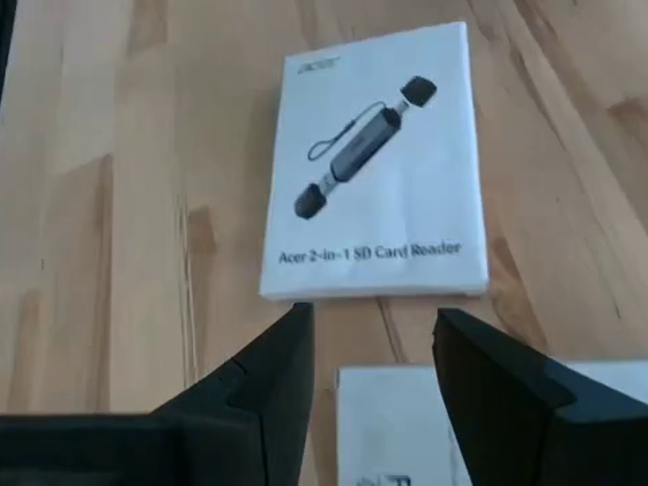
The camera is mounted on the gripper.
From where this photo was taken, how far away is the spot at (x=269, y=203) in cm? Format: JSON
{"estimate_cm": 18.0}
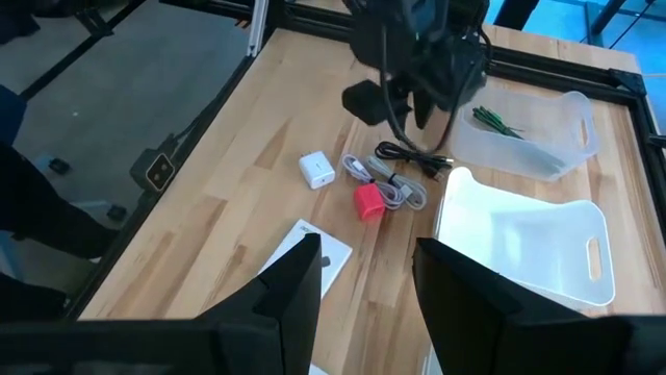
From where this photo was taken, how far away is the spot at (x=441, y=276) in cm? Format: JSON
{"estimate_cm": 8.1}
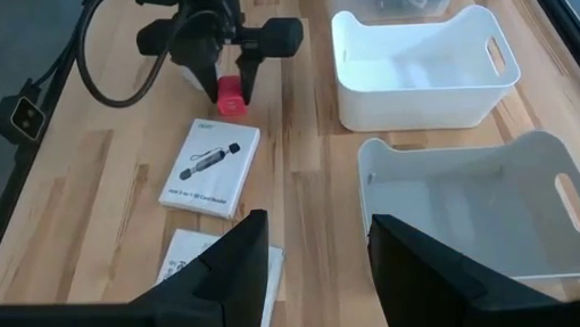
From where this photo was taken, how far away is the spot at (x=557, y=60) in cm? Format: JSON
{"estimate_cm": 50.4}
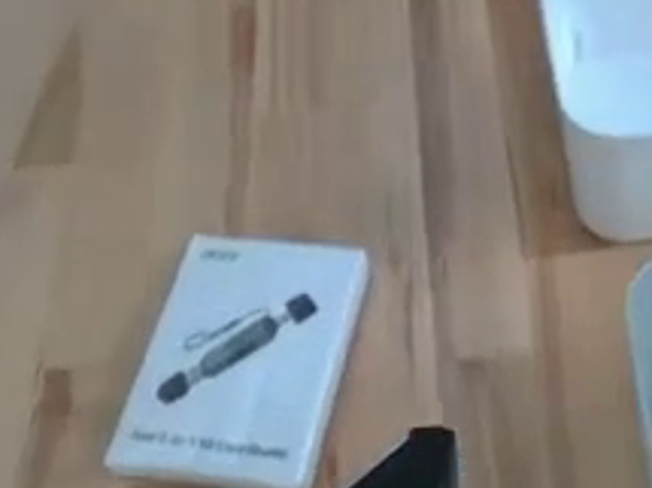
From where this photo was taken, how far away is the spot at (x=544, y=253) in cm? Format: JSON
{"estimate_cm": 44.8}
